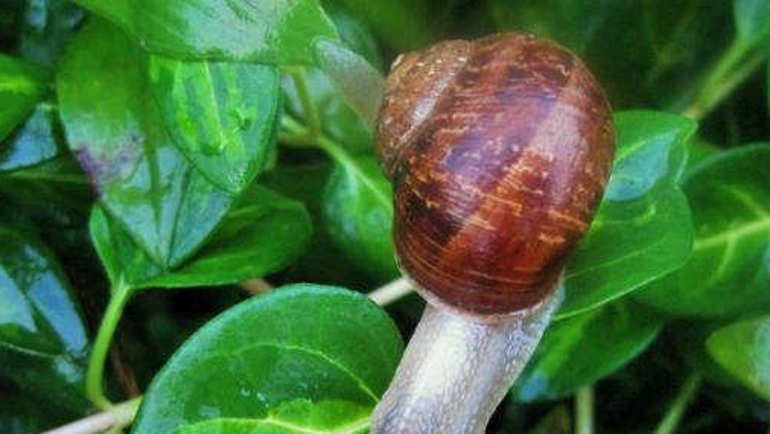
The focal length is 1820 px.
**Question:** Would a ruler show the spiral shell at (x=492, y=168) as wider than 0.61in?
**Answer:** yes

